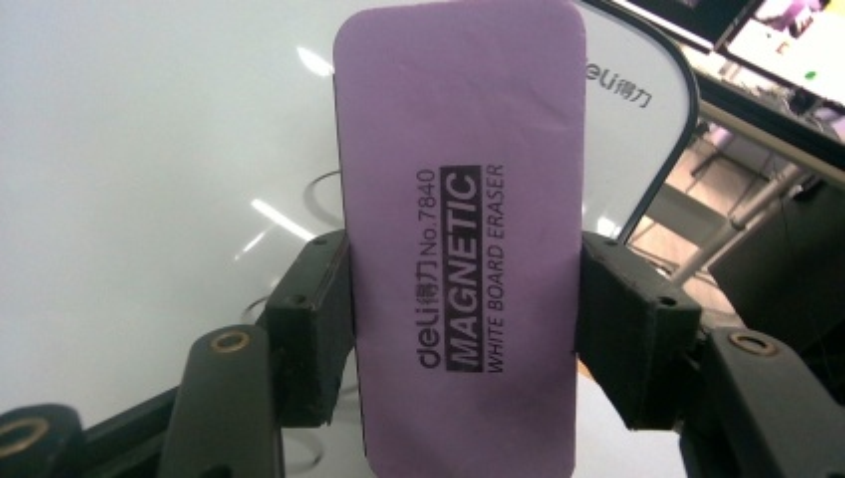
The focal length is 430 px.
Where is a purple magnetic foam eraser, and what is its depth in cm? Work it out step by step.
Position in the image: (459, 78)
Endpoints: (349, 239), (578, 239)
Apparent size = 578 - 349 = 229 px
Real size ~ 4.7 cm
Depth = focal length * real size / apparent size = 430 * 4.7 / 229 = 8.8 cm
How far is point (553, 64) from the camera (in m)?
0.079
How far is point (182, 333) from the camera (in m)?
0.149
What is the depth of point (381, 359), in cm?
9.4
